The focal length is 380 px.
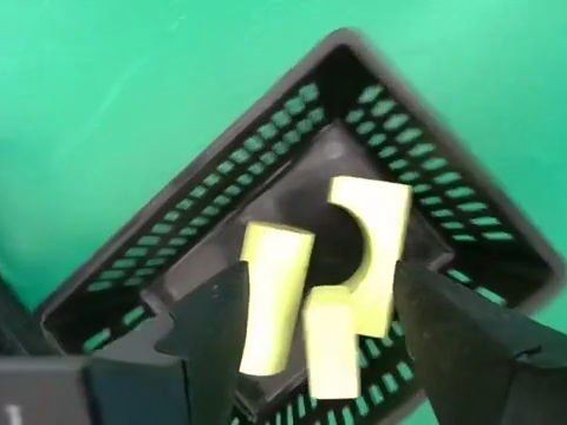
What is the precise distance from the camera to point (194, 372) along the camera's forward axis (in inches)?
2.42

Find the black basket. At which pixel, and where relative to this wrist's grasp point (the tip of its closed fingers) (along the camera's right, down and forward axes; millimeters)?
(423, 149), offset (41, -44, 32)

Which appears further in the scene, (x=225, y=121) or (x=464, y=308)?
(x=225, y=121)

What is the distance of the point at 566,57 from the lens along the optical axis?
17.0 cm

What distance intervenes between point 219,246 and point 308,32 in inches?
4.33

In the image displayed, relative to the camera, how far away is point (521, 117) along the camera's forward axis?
173 mm

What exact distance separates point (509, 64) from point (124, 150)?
0.185 m

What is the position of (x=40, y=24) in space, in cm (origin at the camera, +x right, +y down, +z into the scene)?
(-11.9, -9.2, 18.6)

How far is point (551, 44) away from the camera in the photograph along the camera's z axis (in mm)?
170

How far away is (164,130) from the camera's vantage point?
18.5 centimetres

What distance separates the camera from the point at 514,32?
17.1 cm

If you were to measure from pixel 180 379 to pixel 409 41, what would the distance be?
0.567 ft

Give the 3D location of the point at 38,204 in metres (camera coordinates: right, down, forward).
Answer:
(-0.124, -0.004, 0.193)

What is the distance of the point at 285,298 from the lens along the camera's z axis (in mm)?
152

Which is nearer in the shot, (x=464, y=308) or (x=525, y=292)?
(x=464, y=308)

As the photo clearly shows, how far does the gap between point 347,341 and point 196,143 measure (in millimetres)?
114

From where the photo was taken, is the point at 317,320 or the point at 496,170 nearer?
the point at 317,320

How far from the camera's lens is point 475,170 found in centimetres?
12.7
